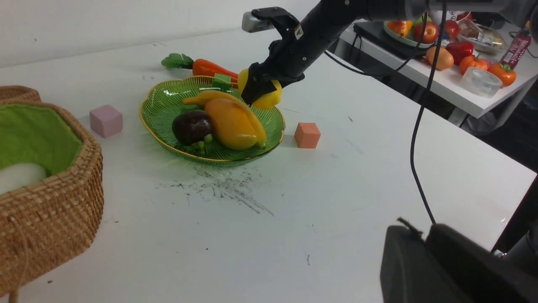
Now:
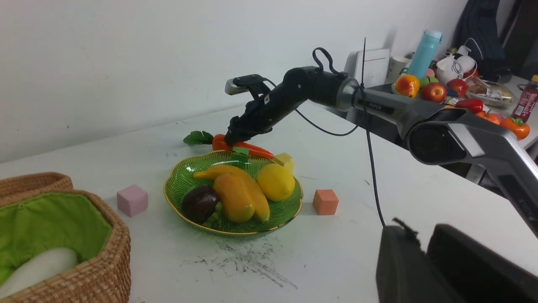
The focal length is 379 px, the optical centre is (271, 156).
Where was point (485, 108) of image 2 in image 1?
[474, 53]
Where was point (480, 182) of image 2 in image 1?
[461, 126]
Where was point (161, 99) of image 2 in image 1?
[138, 16]
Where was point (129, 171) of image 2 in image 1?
[103, 91]
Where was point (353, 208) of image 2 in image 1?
[334, 142]
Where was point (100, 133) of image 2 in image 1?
[70, 49]
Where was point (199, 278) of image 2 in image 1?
[175, 202]
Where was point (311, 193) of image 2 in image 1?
[293, 126]
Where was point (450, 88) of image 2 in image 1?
[442, 29]
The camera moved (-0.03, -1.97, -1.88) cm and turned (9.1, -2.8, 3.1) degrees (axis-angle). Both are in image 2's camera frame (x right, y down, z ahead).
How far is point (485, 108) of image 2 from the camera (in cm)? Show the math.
In image 1: (474, 53)
Lens distortion: small
Without the rotation = (474, 53) rotated by (-9.1, 2.8, -3.1) degrees = (487, 102)
Shift in y = 102 − 108 = -6 px, too small to triangulate
Depth ≈ 147.3 cm
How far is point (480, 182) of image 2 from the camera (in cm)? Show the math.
In image 1: (461, 126)
Lens distortion: small
Without the rotation = (461, 126) rotated by (-9.1, 2.8, -3.1) degrees = (484, 175)
Shift in y = 175 − 182 = -7 px, too small to triangulate
Depth ≈ 115.9 cm
